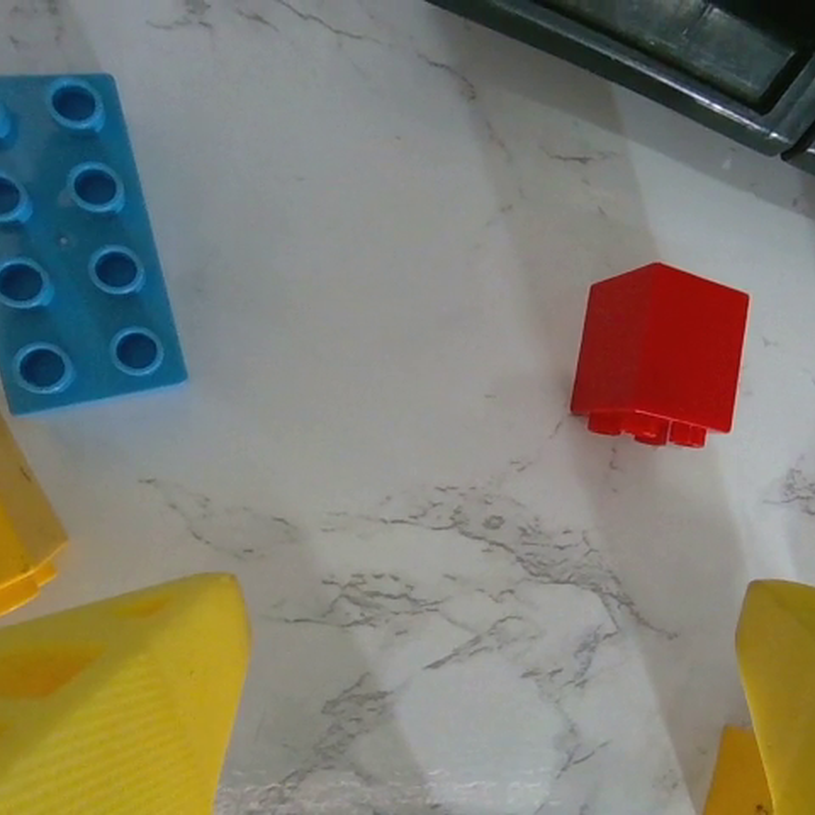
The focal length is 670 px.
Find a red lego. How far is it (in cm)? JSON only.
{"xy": [664, 330], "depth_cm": 16.7}
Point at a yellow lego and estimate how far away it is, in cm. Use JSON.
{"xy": [4, 530], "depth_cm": 11.2}
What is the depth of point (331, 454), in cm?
16.5
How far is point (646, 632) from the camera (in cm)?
20.0
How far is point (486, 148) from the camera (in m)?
0.18
